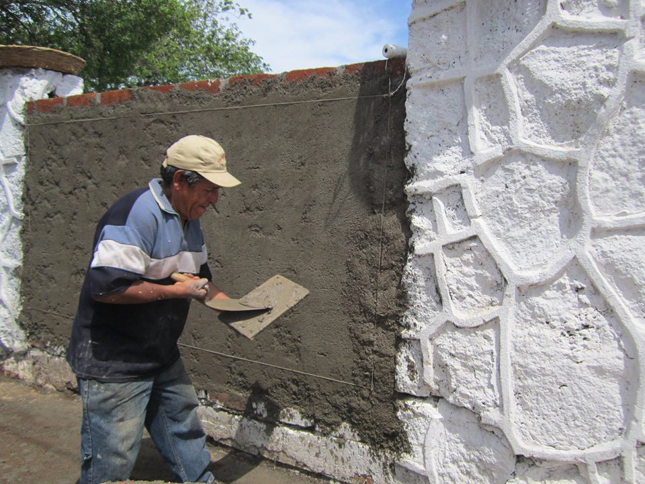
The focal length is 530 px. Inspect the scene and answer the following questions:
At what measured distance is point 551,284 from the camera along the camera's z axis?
6.73 feet

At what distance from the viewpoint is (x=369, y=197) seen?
8.62 ft

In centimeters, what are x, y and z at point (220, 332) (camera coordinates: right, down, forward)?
(-63, 55, 323)

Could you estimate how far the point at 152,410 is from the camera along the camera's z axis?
8.04ft

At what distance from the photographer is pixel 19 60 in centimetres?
398

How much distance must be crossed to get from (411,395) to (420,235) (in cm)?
76

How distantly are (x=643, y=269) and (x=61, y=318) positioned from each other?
3767 millimetres

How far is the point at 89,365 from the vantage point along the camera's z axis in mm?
2141

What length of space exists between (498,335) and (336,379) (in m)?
0.93

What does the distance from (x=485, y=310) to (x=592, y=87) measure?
955 mm

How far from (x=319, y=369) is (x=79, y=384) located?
1.18 meters

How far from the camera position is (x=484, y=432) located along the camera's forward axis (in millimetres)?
2240

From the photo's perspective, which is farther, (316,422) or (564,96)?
(316,422)

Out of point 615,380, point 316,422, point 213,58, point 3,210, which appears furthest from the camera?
point 213,58

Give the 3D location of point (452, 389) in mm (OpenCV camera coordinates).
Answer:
(575, 652, 2328)

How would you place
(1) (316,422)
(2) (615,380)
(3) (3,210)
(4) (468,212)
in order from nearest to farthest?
(2) (615,380), (4) (468,212), (1) (316,422), (3) (3,210)

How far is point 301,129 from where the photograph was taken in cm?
286

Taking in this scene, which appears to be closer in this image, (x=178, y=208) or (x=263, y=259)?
(x=178, y=208)

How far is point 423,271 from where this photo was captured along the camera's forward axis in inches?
95.7

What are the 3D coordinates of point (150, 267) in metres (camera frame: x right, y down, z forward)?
(-0.68, 0.10, 2.09)

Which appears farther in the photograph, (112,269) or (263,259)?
(263,259)

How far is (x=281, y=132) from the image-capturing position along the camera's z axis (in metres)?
2.94

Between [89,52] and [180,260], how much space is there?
1129 cm
